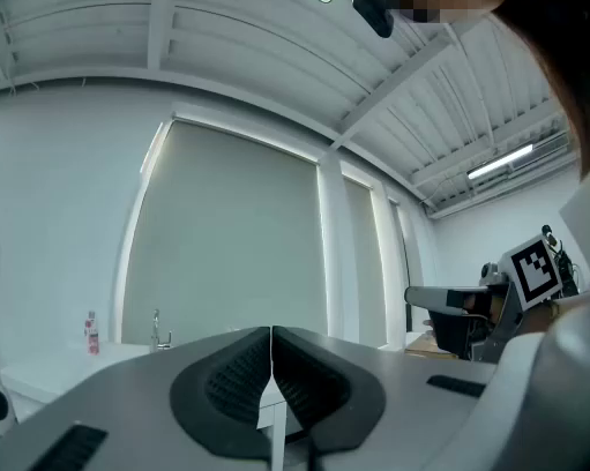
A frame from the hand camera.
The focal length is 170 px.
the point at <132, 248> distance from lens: 34 in
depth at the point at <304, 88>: 60 in
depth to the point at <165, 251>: 39 in
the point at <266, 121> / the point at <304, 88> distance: 21 in
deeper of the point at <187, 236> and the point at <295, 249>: The point at <295, 249>
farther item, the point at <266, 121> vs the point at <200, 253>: The point at <266, 121>
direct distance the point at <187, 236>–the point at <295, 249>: 37 in
